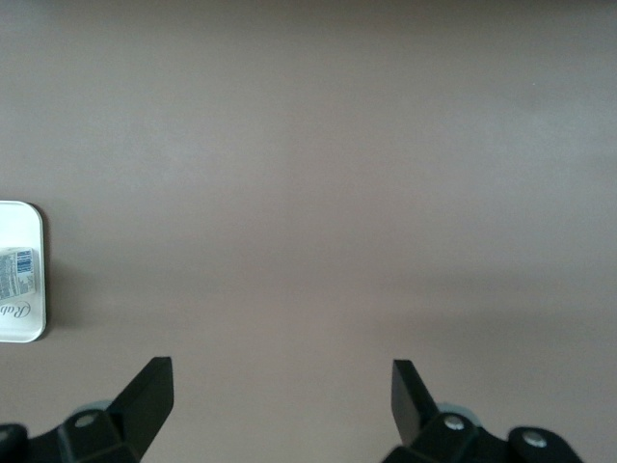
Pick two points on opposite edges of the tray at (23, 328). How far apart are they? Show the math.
Real size ≈ 22.2 cm
Edges: (23, 202), (23, 342)
Size in the image = 342 - 202 = 140 px
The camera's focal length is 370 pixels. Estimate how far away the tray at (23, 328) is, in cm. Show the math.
Distance = focal length · real size / size in the image = 370 · 22.2 / 140 = 58.7 cm
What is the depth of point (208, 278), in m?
0.574
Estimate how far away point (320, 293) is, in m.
0.571
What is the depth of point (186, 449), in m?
0.603
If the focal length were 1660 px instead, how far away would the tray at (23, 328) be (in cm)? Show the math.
Distance = focal length · real size / size in the image = 1660 · 22.2 / 140 = 263.2 cm
